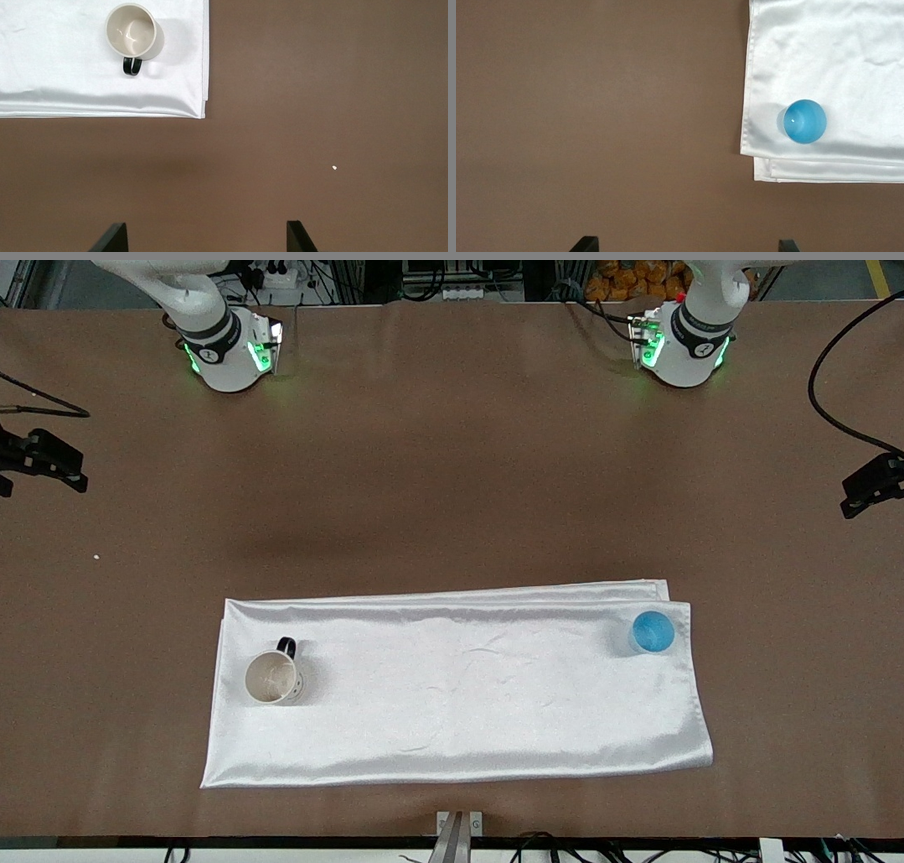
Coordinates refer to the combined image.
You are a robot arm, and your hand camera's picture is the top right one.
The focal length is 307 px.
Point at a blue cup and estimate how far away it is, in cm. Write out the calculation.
Location: (804, 120)
Edge pixels: (788, 136), (820, 105)
Size in pixels = sqrt((820 - 788)**2 + (136 - 105)**2) = 45 px
Physical size ~ 7.8 cm
Distance from the camera = focal length * physical size / size in pixels = 307 * 7.8 / 45 = 53.2 cm
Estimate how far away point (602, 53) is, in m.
0.60
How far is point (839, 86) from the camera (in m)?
0.58
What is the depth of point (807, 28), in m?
0.58
